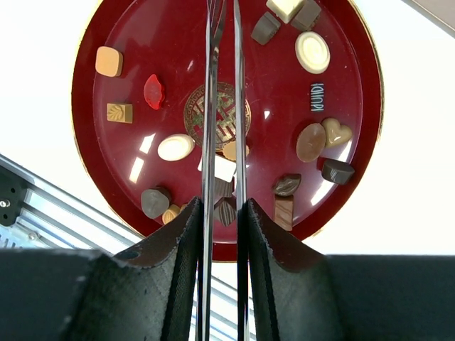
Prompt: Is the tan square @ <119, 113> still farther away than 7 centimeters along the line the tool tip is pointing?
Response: Yes.

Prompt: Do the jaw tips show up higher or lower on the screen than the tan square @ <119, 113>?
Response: Lower.

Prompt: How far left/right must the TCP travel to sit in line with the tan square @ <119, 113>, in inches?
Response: Left: 4.3 inches.

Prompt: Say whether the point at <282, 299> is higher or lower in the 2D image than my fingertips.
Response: Lower.

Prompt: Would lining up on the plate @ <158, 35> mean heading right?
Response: No.

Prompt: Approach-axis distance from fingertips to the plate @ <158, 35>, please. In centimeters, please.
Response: 19.6 centimeters.

